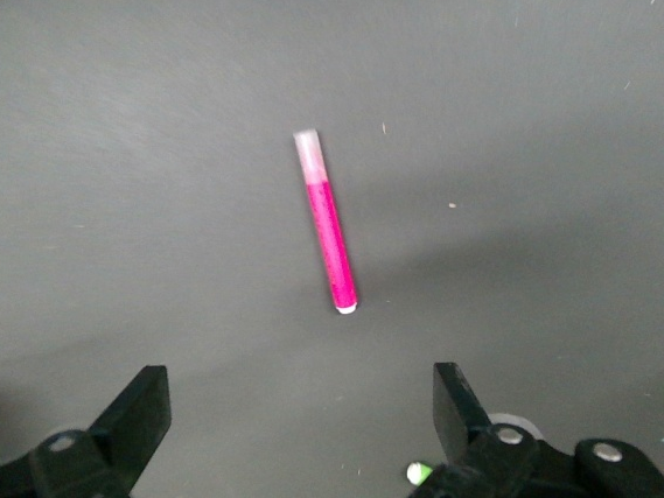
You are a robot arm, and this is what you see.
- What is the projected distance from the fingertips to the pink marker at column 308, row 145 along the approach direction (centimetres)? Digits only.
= 15.6
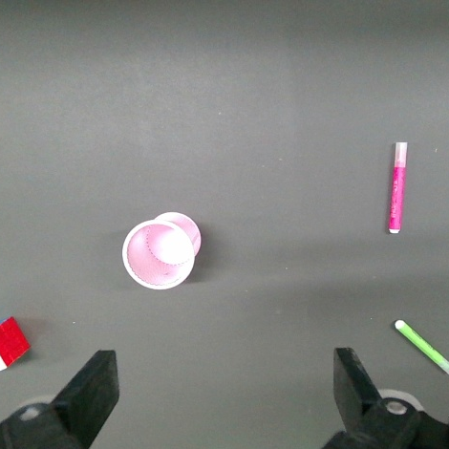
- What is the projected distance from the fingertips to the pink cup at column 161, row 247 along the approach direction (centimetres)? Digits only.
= 38.9
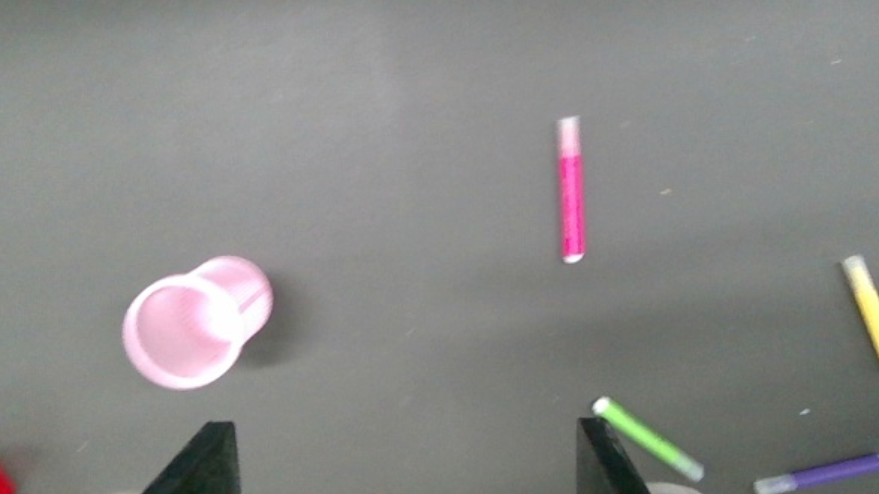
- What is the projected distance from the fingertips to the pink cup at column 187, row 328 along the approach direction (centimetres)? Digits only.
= 36.8
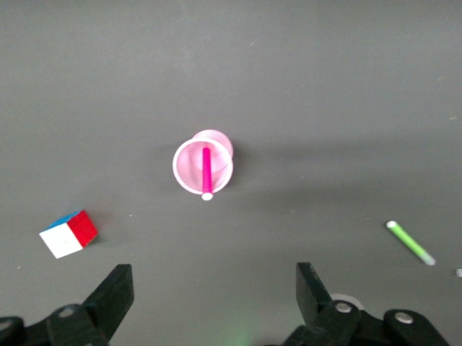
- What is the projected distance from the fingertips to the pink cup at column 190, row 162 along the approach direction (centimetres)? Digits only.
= 34.2
